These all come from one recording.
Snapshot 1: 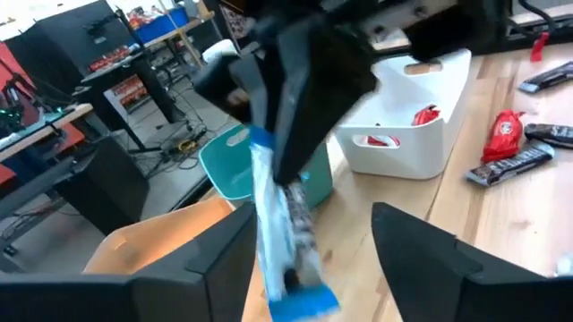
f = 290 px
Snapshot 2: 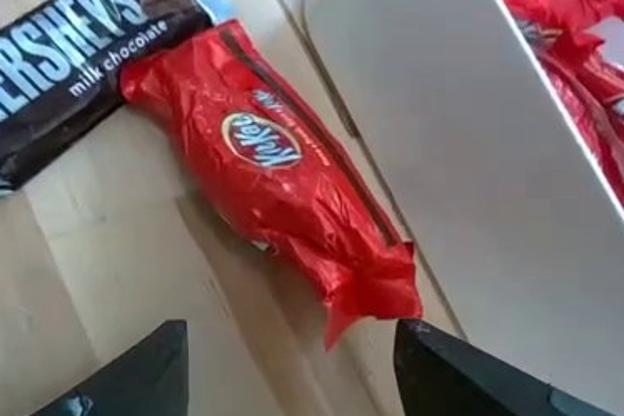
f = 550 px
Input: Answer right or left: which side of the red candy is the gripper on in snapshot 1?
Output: left
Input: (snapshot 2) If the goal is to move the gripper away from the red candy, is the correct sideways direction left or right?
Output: left
